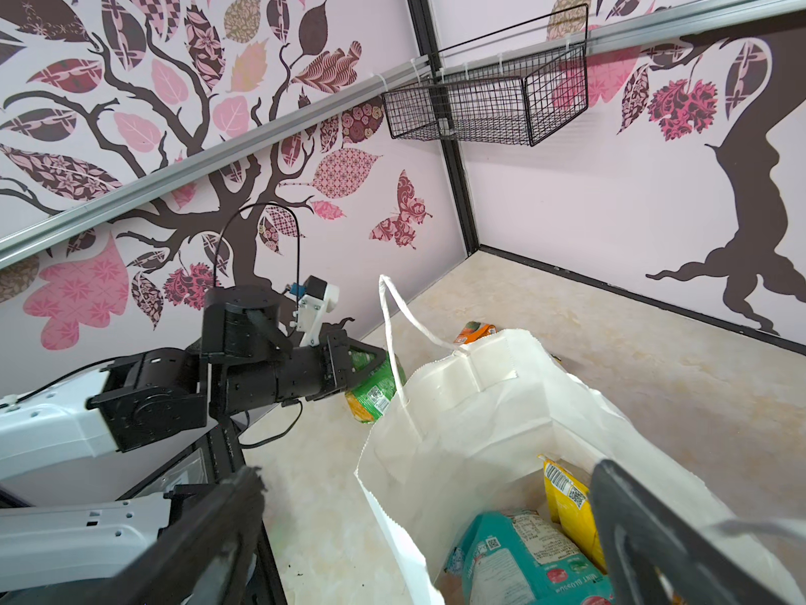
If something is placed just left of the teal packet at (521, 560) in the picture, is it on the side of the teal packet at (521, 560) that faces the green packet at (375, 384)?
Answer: Yes
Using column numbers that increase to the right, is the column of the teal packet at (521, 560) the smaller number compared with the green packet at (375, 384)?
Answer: No
